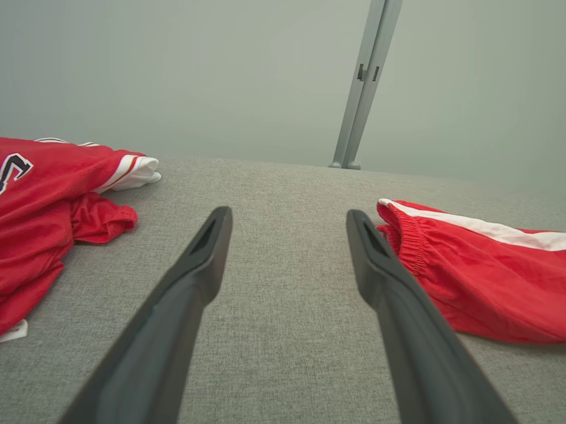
I need to know: is the surface at (263, 209) over 20 cm from the camera? Yep
Which is more close to camera, the surface at (543, 136) or the surface at (345, 333)? The surface at (345, 333)
the depth at the surface at (81, 35)? Answer in cm. 56.8 cm
How much extra depth does the surface at (139, 120) have over the surface at (355, 406)? Answer in cm. 49.7 cm
Compute the depth of the surface at (241, 337) in camera coordinates. Answer in cm. 20.2 cm
